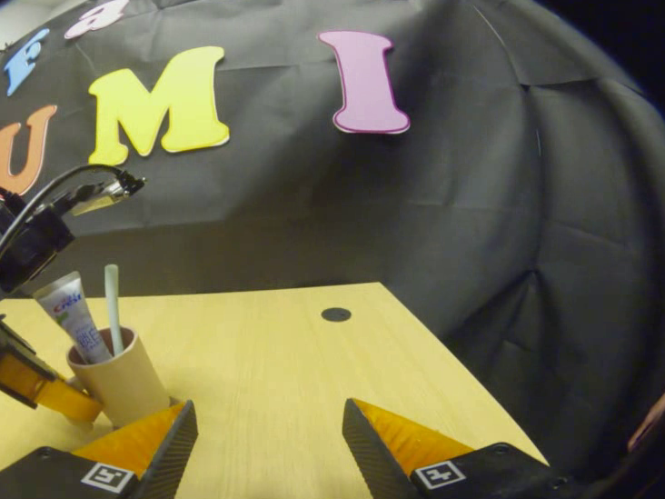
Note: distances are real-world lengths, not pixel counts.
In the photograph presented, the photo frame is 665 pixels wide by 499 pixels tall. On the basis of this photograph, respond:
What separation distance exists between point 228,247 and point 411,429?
1.809 ft

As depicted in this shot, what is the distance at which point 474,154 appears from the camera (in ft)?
2.003

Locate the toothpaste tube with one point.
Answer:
[74,309]

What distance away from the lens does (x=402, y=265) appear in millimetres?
652

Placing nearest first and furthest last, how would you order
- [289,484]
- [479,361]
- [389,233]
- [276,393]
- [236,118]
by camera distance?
[289,484] → [276,393] → [236,118] → [389,233] → [479,361]

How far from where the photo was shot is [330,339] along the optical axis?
409 mm

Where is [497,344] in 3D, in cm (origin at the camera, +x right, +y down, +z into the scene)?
(48.8, 26.8, 72.5)

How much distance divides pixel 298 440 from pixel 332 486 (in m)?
0.065

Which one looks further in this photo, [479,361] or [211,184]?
[479,361]

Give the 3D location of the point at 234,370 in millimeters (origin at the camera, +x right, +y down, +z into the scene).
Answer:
(-116, 166, 324)

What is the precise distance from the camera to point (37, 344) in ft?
1.000

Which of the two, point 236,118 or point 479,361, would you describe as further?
point 479,361

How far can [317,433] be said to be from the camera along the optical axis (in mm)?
227

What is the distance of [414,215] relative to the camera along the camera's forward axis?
627 millimetres

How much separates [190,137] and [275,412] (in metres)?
0.574

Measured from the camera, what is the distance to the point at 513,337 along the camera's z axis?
662 mm

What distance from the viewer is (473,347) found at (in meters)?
0.736

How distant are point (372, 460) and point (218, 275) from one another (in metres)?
0.573
